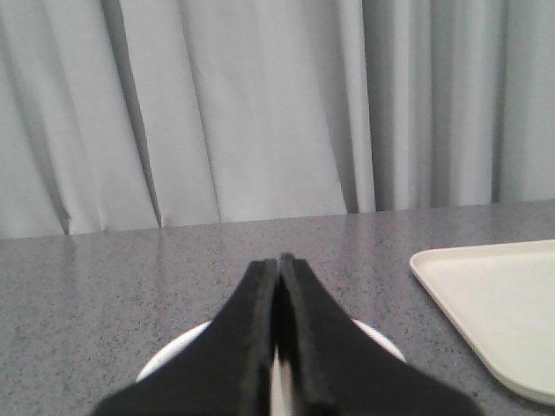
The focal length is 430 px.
Looking at this photo, what's the depth of the spot at column 418, row 309 in mm? Roughly is fine.
363
Is it the spot at column 479, row 381 or the spot at column 151, row 161 that's farther from the camera?
spot at column 151, row 161
Which is the more faraway one, the spot at column 210, row 335 or the spot at column 534, row 132?
spot at column 534, row 132
Camera-to-spot at column 469, row 38 range in mm? Roughly is fine.
593
dist the spot at column 210, row 335 to the spot at column 151, row 161 in mm? Roughly is fine.
578
How much distance separates the camera from the spot at column 181, row 389 in mm? Roughly is fine.
62
In the actual world, the spot at column 479, row 381 is how far from the spot at column 181, row 389 in mm? Roughly is fine.
265
Measure the spot at column 534, row 132 to the spot at column 418, row 309, straight line. In mm, please. Roughly is fine.
426
